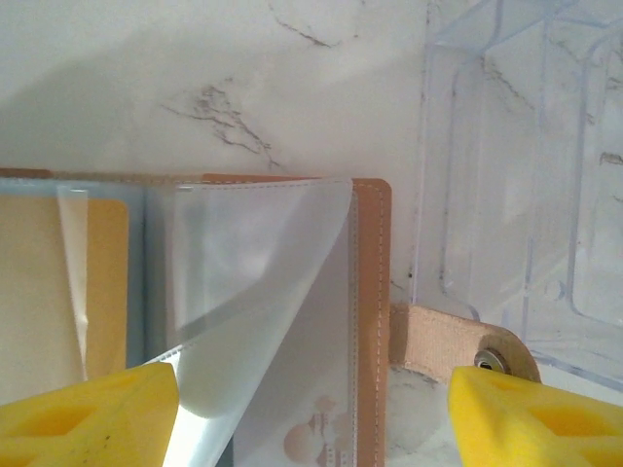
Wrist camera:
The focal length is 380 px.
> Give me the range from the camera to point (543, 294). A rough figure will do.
about 140 mm
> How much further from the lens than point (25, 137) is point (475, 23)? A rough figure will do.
about 22 mm
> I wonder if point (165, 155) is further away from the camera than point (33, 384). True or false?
true
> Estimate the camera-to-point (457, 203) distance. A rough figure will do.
about 134 mm
